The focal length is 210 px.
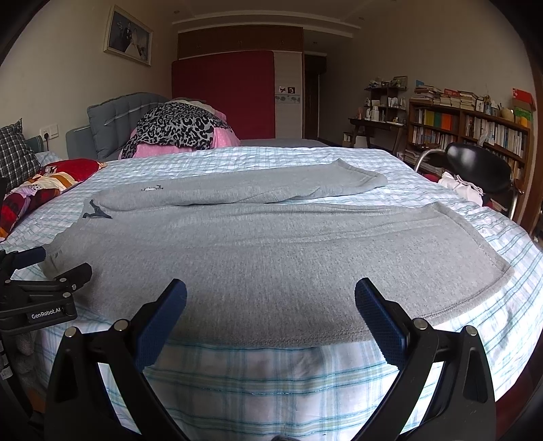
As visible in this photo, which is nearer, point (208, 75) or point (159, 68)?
point (159, 68)

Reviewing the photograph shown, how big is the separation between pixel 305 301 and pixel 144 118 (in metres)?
1.794

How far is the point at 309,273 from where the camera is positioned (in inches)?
7.13

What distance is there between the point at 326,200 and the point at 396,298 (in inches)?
10.54

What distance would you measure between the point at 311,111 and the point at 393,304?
6.053 meters

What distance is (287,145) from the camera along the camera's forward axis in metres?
2.121

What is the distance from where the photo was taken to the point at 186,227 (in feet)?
0.953

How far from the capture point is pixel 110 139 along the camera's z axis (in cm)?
113.2

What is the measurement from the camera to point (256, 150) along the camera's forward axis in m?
0.750

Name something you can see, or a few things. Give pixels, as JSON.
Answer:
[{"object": "hem", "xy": [475, 295]}, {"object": "bookshelf", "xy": [468, 129]}, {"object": "black chair", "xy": [482, 170]}]

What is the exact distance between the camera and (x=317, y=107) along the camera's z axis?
5144mm

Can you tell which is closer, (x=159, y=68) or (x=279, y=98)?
(x=159, y=68)

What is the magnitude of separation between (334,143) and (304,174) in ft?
14.586

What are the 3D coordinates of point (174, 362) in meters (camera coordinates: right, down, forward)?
(-0.066, 0.098, 0.111)

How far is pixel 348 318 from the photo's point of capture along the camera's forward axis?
13.7 cm

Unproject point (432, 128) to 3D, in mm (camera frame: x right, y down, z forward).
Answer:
(1812, -1049, 1606)

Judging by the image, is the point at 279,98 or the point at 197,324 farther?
the point at 279,98

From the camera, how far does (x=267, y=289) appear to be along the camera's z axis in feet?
0.545
